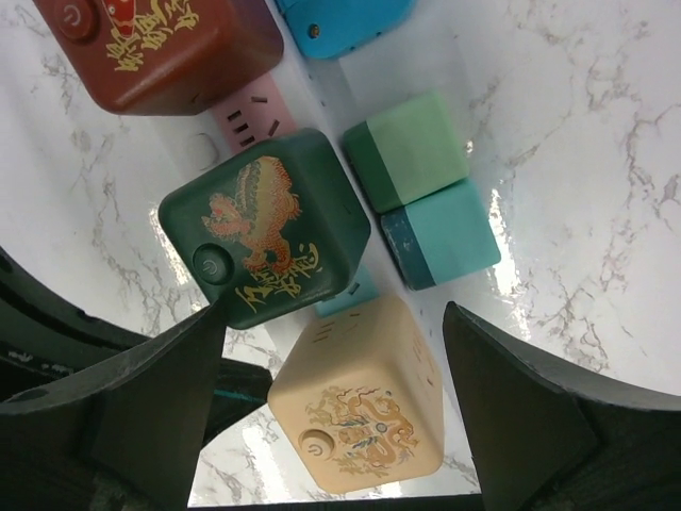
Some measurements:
nearer to lens (the dark green cube located at (270, 229) / the pale green block located at (421, 151))	dark green cube
the beige cube plug located at (355, 396) observed depth (centimetres)	15.1
the beige cube plug located at (355, 396) est. width (centimetres)	7.0
the pale green block located at (421, 151) est. width (centimetres)	3.2
the dark green cube located at (270, 229) breadth (centimetres)	7.0
